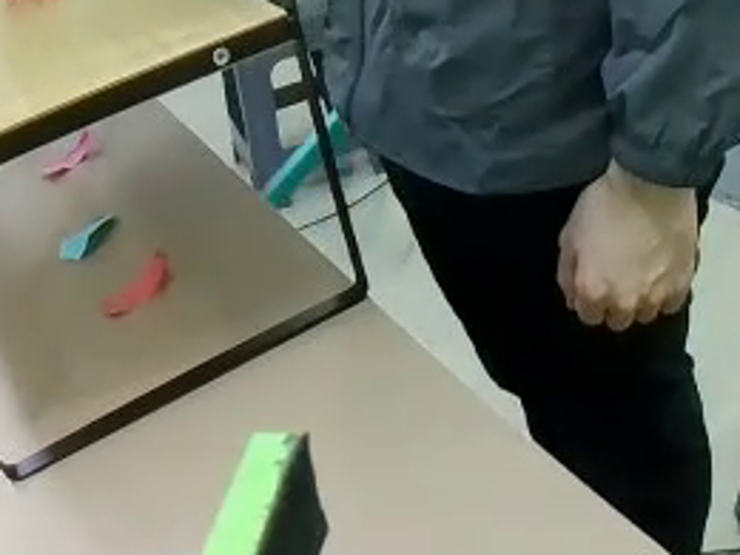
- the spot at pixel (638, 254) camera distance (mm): 594
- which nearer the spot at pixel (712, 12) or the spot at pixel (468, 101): spot at pixel (712, 12)
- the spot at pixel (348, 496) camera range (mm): 436
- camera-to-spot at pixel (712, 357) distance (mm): 1575
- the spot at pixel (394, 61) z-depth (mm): 685
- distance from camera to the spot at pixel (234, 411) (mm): 493
